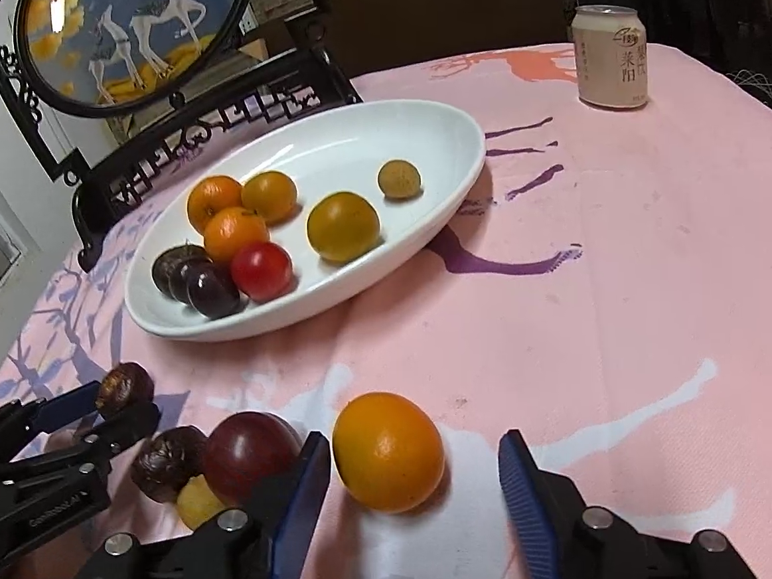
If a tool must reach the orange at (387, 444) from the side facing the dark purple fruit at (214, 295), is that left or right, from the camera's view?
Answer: Left
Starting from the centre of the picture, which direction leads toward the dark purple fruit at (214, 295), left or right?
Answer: Left
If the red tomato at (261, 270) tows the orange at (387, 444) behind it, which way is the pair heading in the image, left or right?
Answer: Left
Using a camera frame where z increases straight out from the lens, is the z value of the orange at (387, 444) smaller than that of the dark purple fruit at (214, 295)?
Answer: Yes
